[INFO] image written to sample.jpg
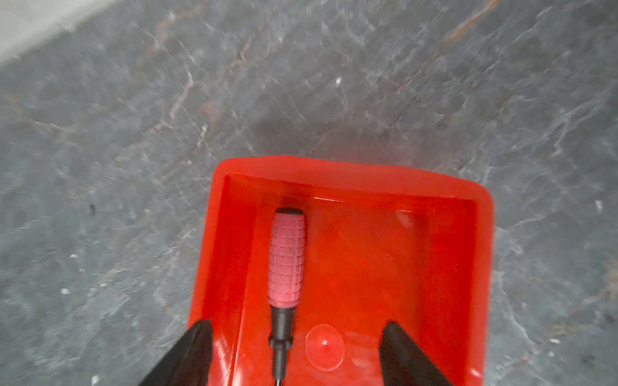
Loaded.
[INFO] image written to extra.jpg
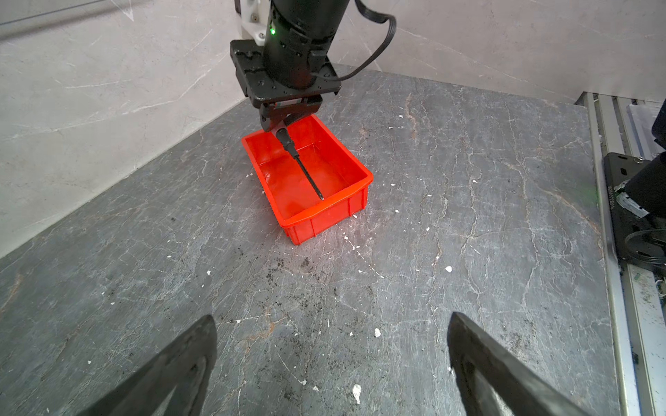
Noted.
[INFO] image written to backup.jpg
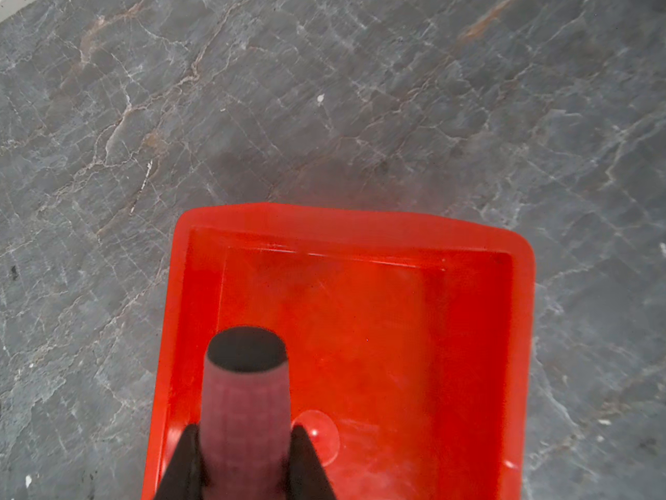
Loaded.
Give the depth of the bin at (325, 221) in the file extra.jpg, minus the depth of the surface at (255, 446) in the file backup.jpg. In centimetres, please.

24.9 centimetres

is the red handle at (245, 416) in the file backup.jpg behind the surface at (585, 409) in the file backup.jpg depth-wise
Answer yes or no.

no

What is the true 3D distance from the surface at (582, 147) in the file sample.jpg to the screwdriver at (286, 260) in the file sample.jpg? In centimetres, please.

19.4 centimetres

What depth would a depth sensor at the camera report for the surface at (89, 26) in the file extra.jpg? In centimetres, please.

37.7 centimetres

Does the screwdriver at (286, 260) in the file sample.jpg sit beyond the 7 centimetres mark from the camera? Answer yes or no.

yes

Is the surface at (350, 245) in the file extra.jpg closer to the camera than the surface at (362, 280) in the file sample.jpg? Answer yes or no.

no

